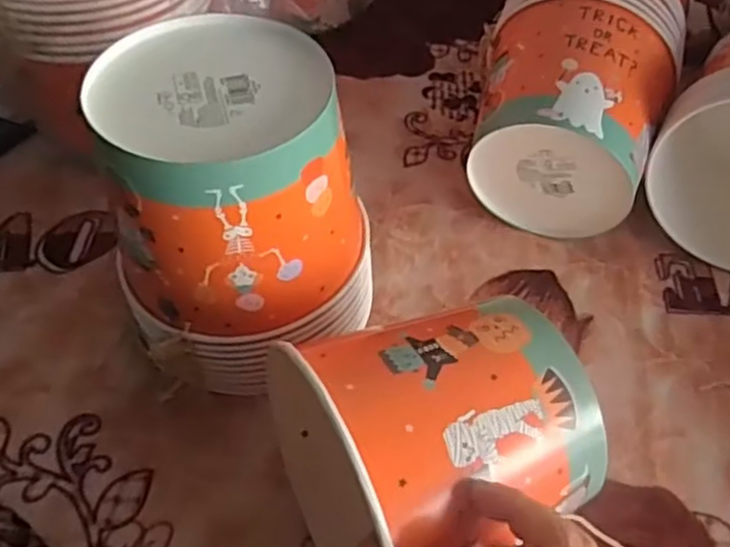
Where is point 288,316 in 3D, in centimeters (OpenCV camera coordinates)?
(-4.5, 2.6, 45.9)

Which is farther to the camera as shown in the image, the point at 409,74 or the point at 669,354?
the point at 409,74

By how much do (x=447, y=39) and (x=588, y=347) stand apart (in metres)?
0.401

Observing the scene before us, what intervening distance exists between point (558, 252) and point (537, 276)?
0.032 m

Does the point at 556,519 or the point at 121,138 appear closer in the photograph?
the point at 556,519

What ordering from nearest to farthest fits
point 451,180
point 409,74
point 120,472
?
point 120,472
point 451,180
point 409,74

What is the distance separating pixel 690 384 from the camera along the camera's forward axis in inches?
19.62

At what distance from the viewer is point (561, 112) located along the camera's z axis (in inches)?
19.16

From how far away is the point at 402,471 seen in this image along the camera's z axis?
1.053 feet

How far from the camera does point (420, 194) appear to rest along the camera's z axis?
24.53 inches

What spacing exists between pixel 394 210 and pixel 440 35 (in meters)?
0.270

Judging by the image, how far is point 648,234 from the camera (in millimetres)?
585

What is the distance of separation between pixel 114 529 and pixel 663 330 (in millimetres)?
394

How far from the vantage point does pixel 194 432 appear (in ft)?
1.587

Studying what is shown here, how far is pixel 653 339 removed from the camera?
1.714ft

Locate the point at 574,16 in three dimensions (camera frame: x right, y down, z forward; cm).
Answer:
(16.2, -19.8, 52.6)

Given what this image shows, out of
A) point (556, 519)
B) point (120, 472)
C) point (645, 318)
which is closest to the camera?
point (556, 519)

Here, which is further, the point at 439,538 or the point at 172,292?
the point at 172,292

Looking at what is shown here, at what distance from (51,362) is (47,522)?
4.30 inches

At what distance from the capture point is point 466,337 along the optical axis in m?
0.373

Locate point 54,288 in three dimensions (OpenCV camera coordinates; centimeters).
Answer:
(-22.3, 1.0, 56.8)

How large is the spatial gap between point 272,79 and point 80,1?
0.168 metres

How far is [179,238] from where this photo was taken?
1.323 feet
